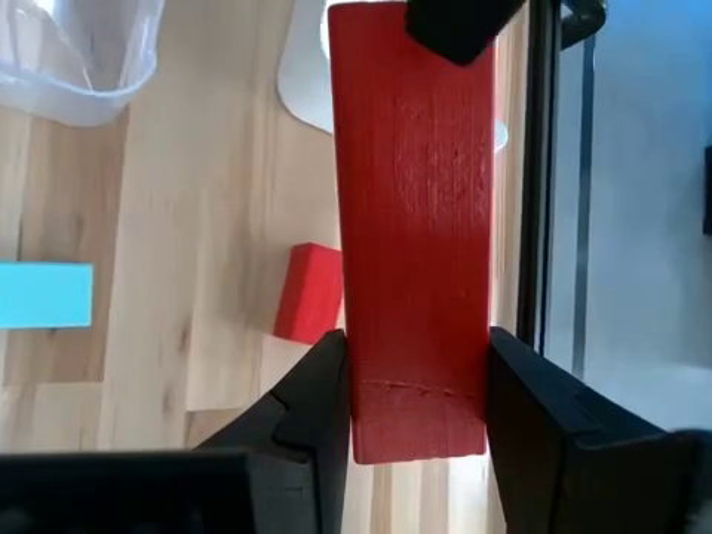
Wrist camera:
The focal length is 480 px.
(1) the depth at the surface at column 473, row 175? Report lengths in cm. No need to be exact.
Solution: 8cm
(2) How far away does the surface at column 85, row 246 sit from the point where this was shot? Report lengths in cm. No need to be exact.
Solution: 26cm
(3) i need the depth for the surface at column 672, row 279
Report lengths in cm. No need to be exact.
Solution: 227cm
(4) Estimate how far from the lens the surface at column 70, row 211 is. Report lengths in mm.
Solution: 253mm
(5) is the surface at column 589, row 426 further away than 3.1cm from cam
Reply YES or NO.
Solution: YES
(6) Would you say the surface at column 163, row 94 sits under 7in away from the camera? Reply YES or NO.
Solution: NO
